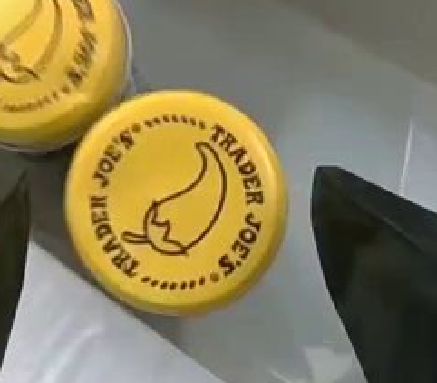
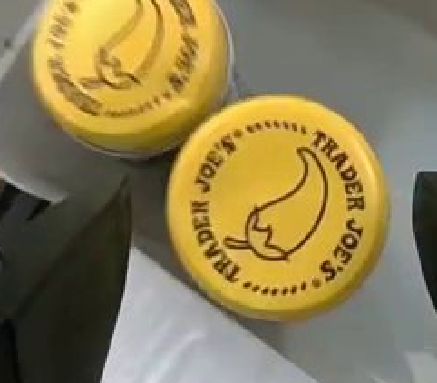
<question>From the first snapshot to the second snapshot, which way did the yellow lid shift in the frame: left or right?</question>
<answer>right</answer>
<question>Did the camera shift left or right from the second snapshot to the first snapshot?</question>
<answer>right</answer>
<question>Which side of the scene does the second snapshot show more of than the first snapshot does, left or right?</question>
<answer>left</answer>
